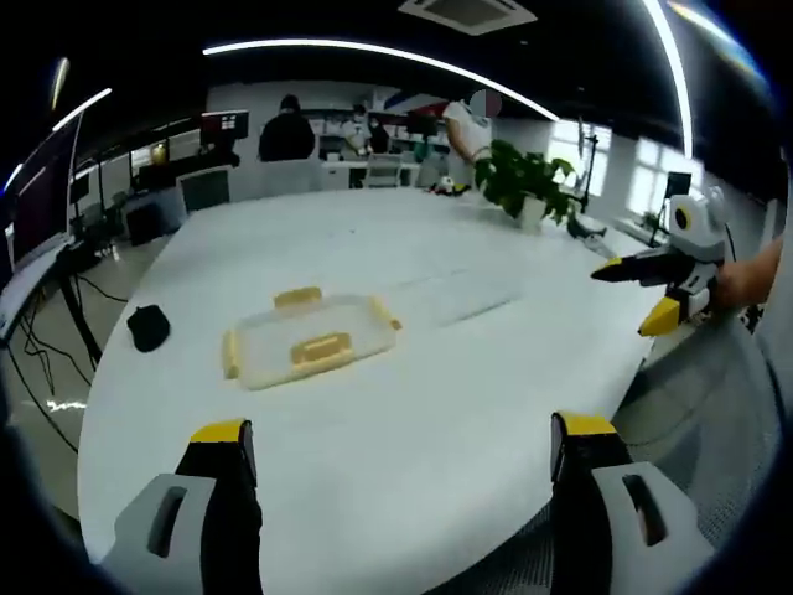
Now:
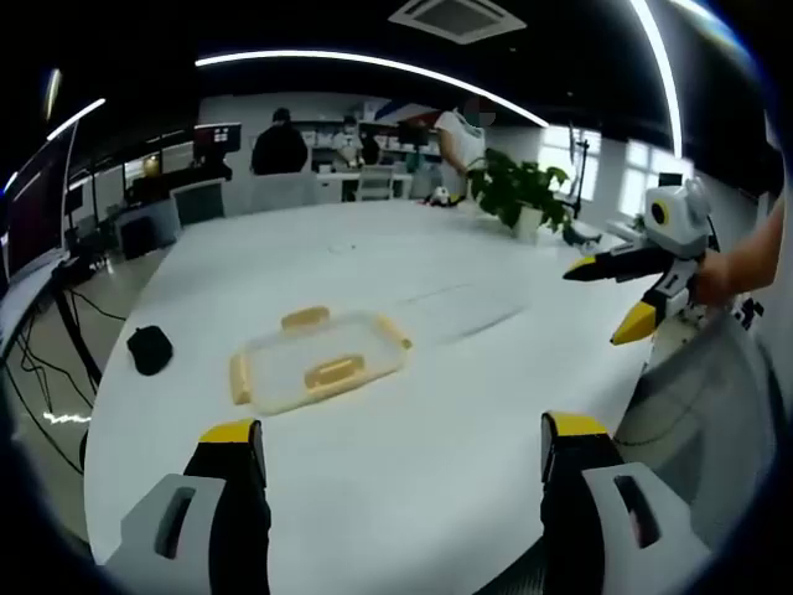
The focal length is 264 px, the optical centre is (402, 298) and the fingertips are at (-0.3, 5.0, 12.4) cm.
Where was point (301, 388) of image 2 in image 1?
[288, 364]
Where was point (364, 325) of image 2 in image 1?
[357, 306]
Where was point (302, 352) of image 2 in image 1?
[292, 330]
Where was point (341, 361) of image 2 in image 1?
[326, 338]
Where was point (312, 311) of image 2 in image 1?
[304, 291]
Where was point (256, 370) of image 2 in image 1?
[246, 346]
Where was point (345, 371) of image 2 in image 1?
[331, 348]
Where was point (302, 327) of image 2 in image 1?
[294, 307]
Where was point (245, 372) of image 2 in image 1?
[235, 348]
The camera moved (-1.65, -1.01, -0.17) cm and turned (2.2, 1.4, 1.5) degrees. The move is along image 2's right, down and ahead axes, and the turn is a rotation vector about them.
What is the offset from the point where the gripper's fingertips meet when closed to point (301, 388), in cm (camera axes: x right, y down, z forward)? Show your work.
In image 1: (288, 364)
Lens distortion: small
Corrected for the turn = (288, 364) rotated by (-2.2, -1.4, -1.5) degrees = (281, 379)
Disparity in x = 281 - 301 = -20 px
Pixels from centre = 281 - 402 = -121 px
Depth = (focal length · move right - pixels from centre · move ahead) / disparity = (264 · (-1.65) - (-121) · (-0.17)) / (-20) = (-435.6 - 20.57) / (-20) = -456.17 / (-20) = 22.8 cm
Right of the camera ≈ -9.7 cm
Down from the camera ≈ 8.6 cm
From the fingertips = (right, down, depth) - fingertips = (-9.7, 8.6, 22.8) - (-0.3, 5.0, 12.4) = (-9.4, 3.6, 10.4) cm
Is that point where the fingertips would close? no
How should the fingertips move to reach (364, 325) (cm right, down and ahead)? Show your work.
In image 1: (357, 306)
Lens distortion: too large to triangulate
Depth ≈ 33.3 cm
Right of the camera = (x - centre x) · depth / focal length = (364 - 402) · 33.3 / 264 = -4.8 cm
Down from the camera = (y - centre y) · depth / focal length = (325 - 298) · 33.3 / 264 = 3.4 cm
From the fingertips = (right, down, depth) - fingertips = (-4.8, 3.4, 33.3) - (-0.3, 5.0, 12.4) = (-4.5, -1.6, 20.9) cm
Is that point where the fingertips would close? no
